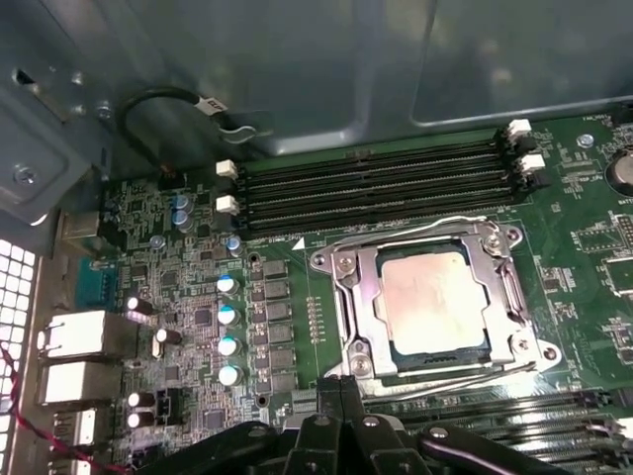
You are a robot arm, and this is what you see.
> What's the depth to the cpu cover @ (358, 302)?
178 mm
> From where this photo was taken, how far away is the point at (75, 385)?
152 mm
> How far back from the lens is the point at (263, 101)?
181 mm
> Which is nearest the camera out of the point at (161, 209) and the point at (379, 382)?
the point at (379, 382)
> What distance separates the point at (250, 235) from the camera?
193 mm
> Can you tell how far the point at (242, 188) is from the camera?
197 mm
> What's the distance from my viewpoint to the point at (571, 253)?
184 mm
